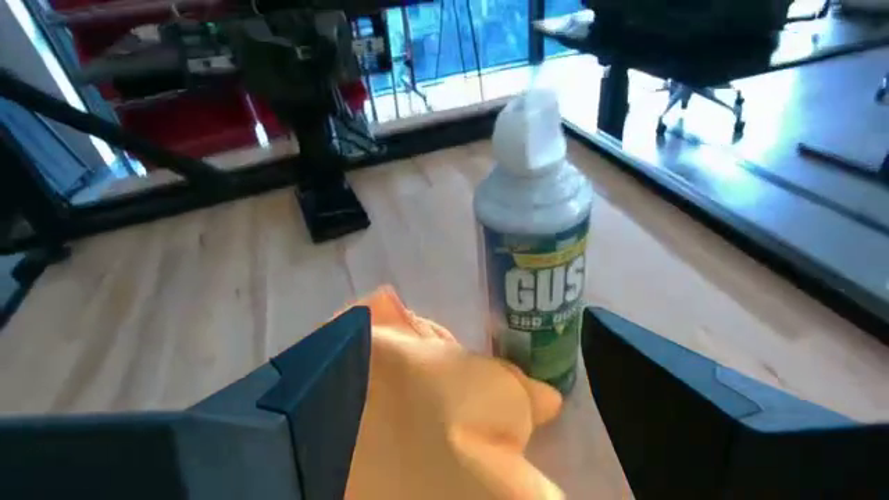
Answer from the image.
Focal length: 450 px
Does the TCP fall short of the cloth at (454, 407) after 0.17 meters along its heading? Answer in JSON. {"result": false}
